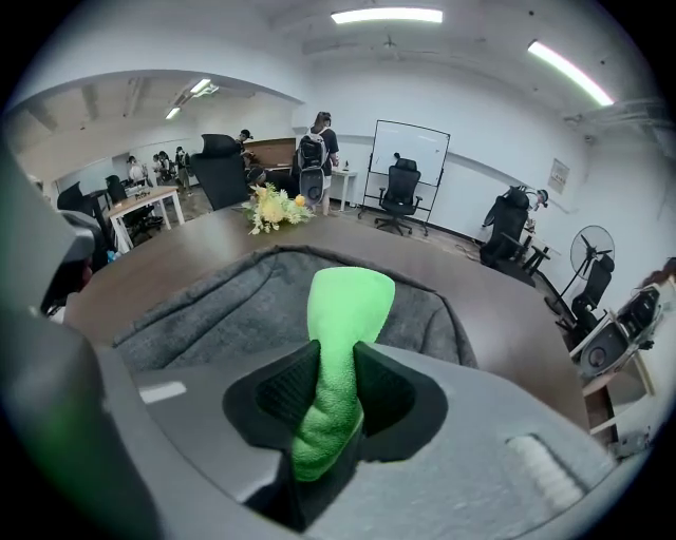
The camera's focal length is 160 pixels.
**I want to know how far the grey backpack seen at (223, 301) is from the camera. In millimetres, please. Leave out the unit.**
158

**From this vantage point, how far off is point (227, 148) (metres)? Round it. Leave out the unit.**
0.88

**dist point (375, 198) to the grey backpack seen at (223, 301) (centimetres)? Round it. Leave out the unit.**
319

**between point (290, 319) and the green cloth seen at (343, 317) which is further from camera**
point (290, 319)

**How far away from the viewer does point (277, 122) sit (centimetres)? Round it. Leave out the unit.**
287

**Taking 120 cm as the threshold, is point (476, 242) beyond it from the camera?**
Yes

